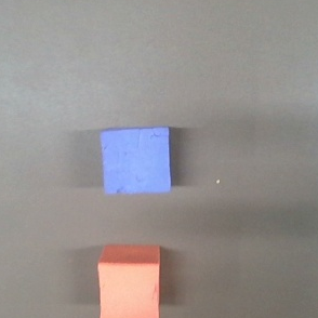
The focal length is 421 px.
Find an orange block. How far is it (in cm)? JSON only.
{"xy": [130, 285], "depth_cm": 40.7}
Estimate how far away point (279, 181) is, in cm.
43.6
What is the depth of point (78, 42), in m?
0.416
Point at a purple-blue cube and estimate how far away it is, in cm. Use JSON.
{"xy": [136, 160], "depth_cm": 38.3}
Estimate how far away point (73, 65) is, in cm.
42.1
